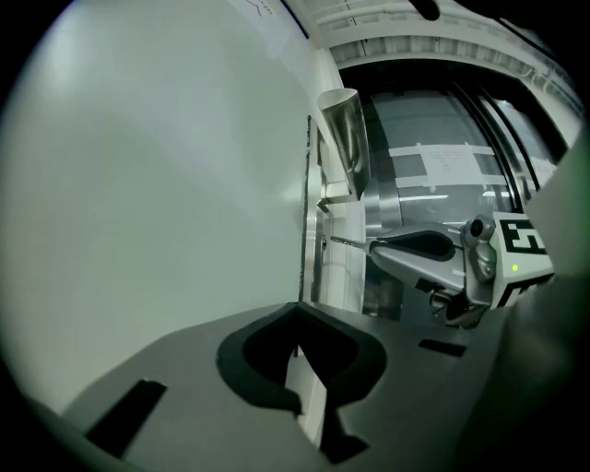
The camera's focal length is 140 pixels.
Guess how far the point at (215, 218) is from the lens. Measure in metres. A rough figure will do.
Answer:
Approx. 0.07 m
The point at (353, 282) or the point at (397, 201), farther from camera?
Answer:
The point at (397, 201)
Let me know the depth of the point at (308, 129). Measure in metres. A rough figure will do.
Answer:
Approx. 0.17 m
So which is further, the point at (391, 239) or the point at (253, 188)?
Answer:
The point at (391, 239)
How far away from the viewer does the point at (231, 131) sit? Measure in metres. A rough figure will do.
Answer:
Approx. 0.07 m
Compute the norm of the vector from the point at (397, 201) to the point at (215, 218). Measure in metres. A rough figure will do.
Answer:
Approx. 0.68 m
